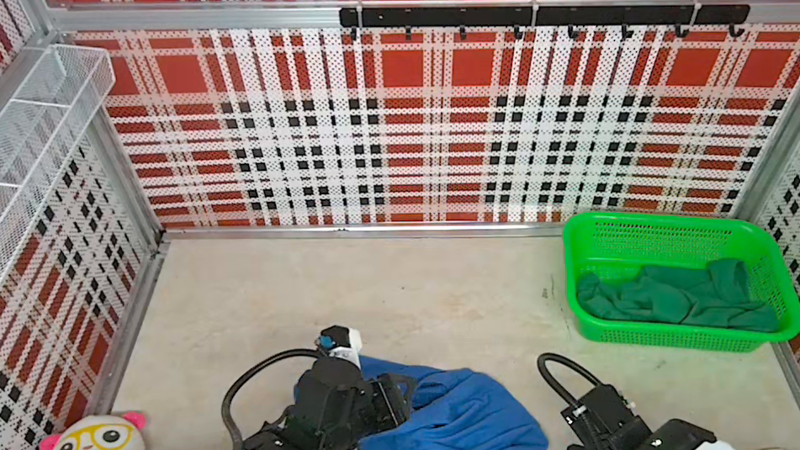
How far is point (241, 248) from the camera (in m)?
1.218
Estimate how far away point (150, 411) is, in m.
1.000
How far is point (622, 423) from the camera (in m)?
0.676
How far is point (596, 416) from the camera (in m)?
0.676
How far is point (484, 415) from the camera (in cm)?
95.2
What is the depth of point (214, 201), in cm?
123.7
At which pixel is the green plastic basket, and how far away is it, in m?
(596, 244), 1.145 m
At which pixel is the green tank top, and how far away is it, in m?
(716, 295), 1.109 m
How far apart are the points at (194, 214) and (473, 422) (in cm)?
72.1
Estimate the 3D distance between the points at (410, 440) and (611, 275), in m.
0.512
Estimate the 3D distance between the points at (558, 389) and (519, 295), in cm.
46.2
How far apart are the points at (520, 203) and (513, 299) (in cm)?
24.0
